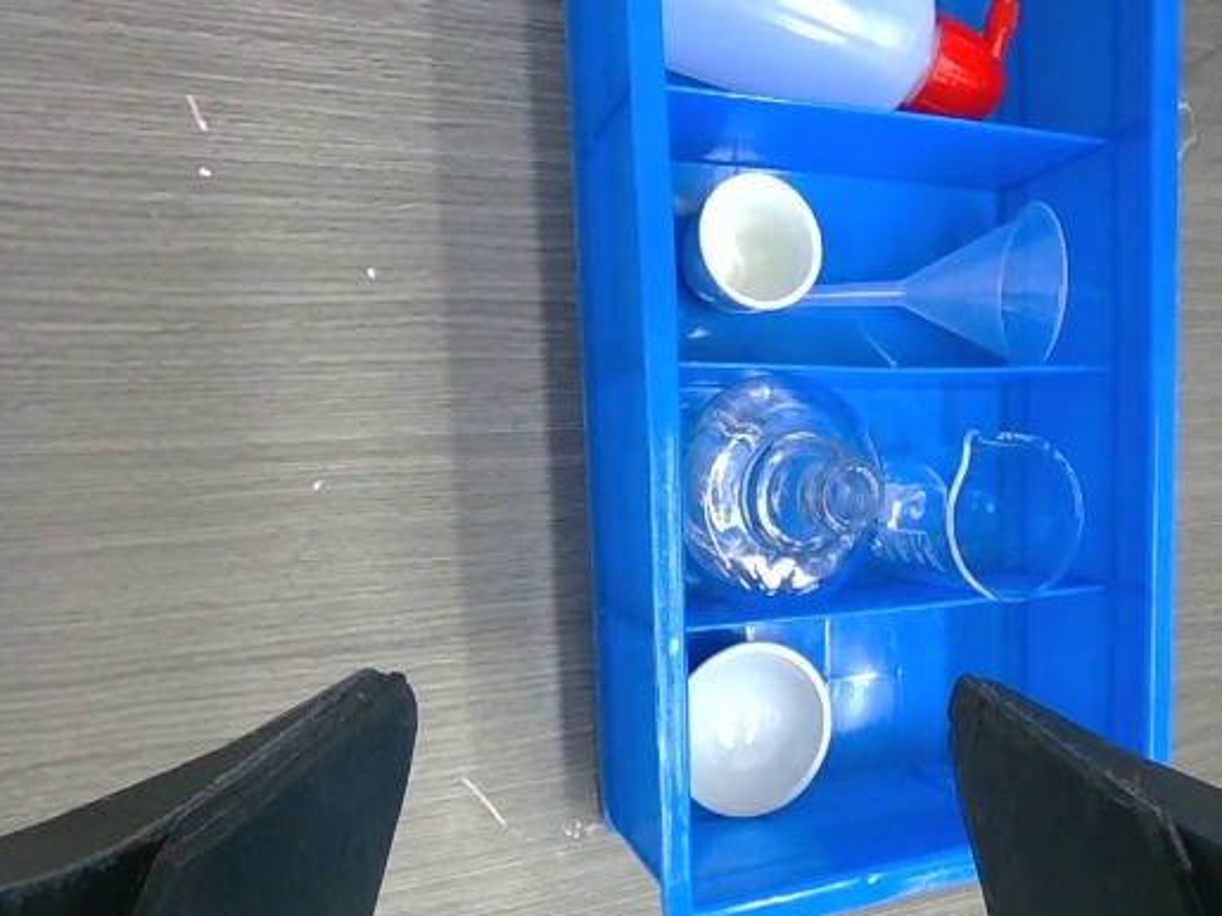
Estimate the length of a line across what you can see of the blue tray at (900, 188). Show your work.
Actual size ≈ 26.4 cm
Edge pixels: (873, 112), (873, 902)
Size in the image = 902 − 112 = 790 px
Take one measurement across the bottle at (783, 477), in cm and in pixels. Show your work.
Actual size ≈ 7.2 cm
Edge pixels: (783, 378), (783, 594)
Size in the image = 594 − 378 = 216 px
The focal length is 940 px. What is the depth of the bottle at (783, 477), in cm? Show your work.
Depth = focal length × actual size ÷ size in the image = 940 × 7.2 ÷ 216 = 31.3 cm
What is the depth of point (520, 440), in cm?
33.1
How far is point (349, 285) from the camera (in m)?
0.31
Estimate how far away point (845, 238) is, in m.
0.37
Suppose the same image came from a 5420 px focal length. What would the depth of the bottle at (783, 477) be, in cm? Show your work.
Depth = focal length × actual size ÷ size in the image = 5420 × 7.2 ÷ 216 = 180.7 cm
